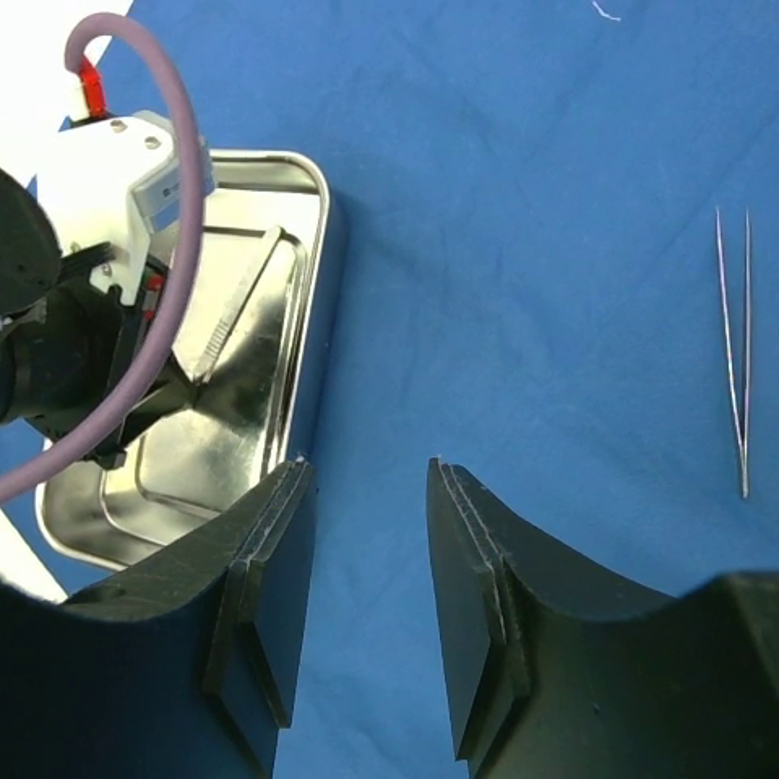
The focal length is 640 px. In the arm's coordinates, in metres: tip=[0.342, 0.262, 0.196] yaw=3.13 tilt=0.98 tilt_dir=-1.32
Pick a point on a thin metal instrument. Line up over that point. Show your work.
Thin metal instrument: pixel (740, 396)
Spot straight below the gripper: (500, 446)
Gap right in the image ~ 0.109 m
Gap up in the image ~ 0.023 m
Image right, in the arm's axes = (cos(yaw), sin(yaw)) = (cos(3.13), sin(3.13)) = (-1.000, 0.012)
Image up, in the arm's axes = (-sin(yaw), cos(yaw)) = (-0.012, -1.000)
Move = gap right * image right + gap up * image up = 0.109 * (-1.000, 0.012) + 0.023 * (-0.012, -1.000) = (-0.109, -0.022) m
New position = tip + move = (0.342, 0.262) + (-0.109, -0.022) = (0.233, 0.240) m
Distance to move = sqrt((-0.109)**2 + (-0.022)**2) = 0.111 m
Lined up to begin with (within 0.02 m)? 0.111 >= 0.02, so no
